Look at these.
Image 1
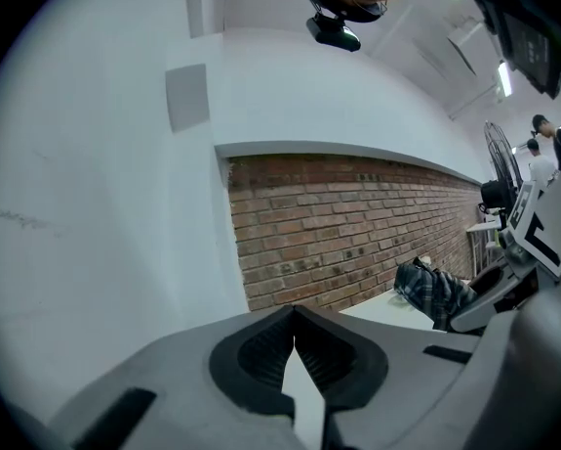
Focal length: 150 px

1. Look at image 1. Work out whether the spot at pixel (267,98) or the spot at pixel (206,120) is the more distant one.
the spot at pixel (267,98)
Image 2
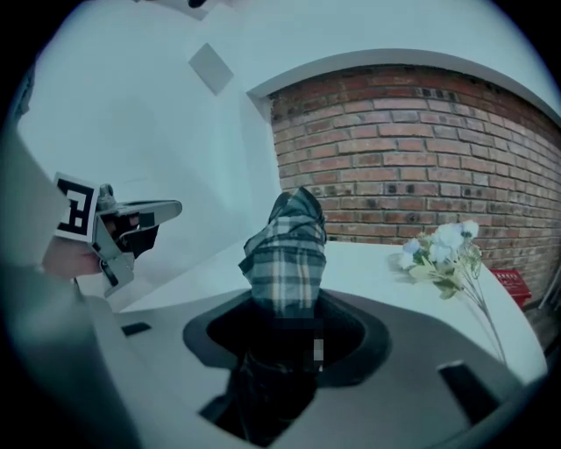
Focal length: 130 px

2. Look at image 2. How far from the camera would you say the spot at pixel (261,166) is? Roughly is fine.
57 centimetres
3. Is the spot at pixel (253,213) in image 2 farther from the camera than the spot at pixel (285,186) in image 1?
no
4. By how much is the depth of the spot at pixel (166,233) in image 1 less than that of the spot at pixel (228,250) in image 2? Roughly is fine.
9 centimetres
